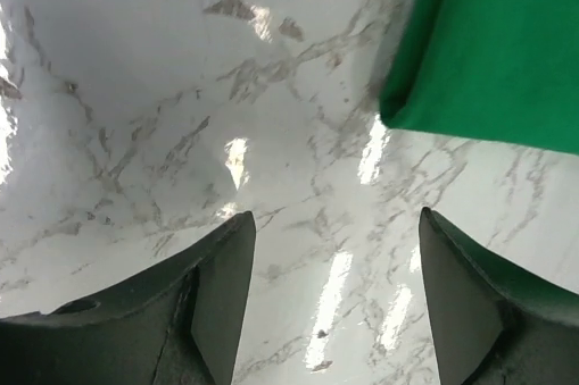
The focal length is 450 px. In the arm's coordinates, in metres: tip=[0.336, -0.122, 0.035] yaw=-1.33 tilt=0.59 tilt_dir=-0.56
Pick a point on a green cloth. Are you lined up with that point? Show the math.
Green cloth: at (549, 38)
Going straight down, the gripper lands at: (305, 188)
Gap right in the image ≈ 0.095 m
Gap up in the image ≈ 0.051 m
Image right, in the arm's axes = (cos(yaw), sin(yaw)) = (cos(-1.33), sin(-1.33)) = (0.238, -0.971)
Image up, in the arm's axes = (-sin(yaw), cos(yaw)) = (0.971, 0.238)
Move = gap right × image right + gap up × image up = 0.095 × (0.238, -0.971) + 0.051 × (0.971, 0.238) = (0.072, -0.080) m
New position = tip + move = (0.336, -0.122) + (0.072, -0.080) = (0.408, -0.202) m
Distance to move = √(0.072² + (-0.080)²) = 0.108 m
Lined up (within 0.02 m)? 0.108 ≥ 0.02, so no
